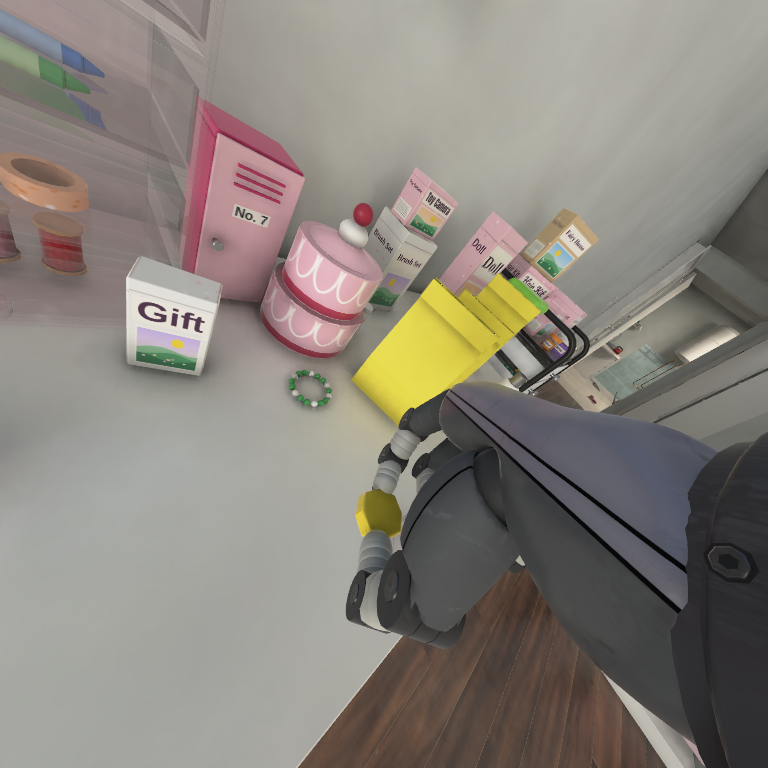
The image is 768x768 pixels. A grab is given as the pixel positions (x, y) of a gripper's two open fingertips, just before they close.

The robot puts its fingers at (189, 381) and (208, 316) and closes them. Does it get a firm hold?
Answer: No

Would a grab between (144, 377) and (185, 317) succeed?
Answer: No

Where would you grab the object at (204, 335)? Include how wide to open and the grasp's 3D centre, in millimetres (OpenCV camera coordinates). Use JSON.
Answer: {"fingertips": [[108, 293], [230, 323]], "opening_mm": 87, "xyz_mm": [-186, -66, 242]}

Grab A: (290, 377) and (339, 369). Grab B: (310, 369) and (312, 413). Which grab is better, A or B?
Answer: B

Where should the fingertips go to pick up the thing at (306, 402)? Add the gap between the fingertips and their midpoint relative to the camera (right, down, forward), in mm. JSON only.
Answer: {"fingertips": [[282, 373], [335, 405]], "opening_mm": 80, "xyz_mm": [-100, 8, 363]}

